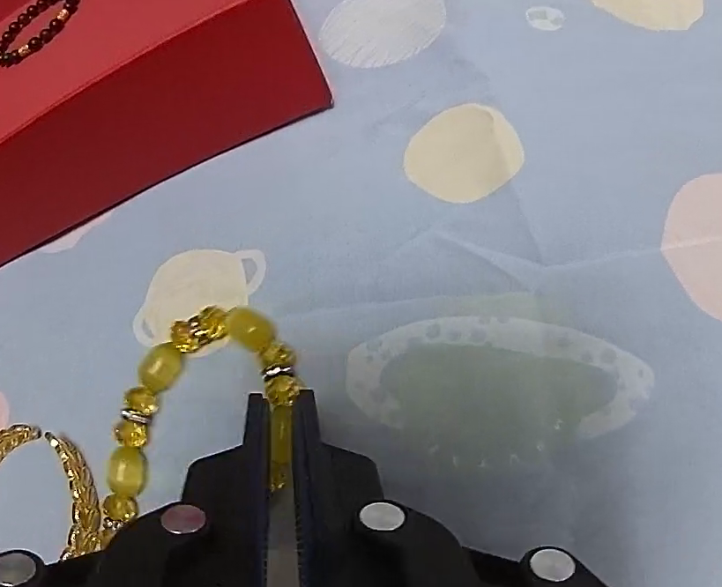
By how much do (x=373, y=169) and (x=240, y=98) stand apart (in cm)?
4.6

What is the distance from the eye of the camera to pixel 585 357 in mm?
121

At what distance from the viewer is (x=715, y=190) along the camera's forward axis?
0.13m

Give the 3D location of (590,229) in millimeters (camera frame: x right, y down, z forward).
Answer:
(60, -16, 133)

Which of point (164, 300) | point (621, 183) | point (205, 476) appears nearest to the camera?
point (205, 476)

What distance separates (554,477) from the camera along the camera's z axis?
0.11 metres

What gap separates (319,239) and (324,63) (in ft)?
0.23

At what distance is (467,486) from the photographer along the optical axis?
0.383 feet

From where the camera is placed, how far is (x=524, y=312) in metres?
0.13

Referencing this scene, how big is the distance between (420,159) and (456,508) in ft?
0.31

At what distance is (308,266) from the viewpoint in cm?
14.9

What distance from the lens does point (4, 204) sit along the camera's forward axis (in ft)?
0.51

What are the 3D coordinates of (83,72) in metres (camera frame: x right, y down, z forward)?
(-0.131, -0.107, 0.224)

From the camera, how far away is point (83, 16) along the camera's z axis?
0.25 metres

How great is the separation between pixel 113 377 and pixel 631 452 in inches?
5.58

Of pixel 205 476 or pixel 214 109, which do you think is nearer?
pixel 205 476

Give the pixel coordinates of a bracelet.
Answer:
(189,367)

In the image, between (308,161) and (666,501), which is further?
(308,161)
